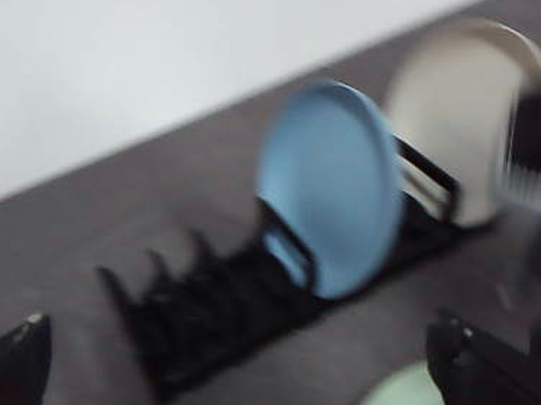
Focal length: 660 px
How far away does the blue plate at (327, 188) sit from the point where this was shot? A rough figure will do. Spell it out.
Sixty-three centimetres.
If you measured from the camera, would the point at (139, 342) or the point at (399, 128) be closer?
The point at (139, 342).
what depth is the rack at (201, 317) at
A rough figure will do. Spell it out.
Sixty-one centimetres.
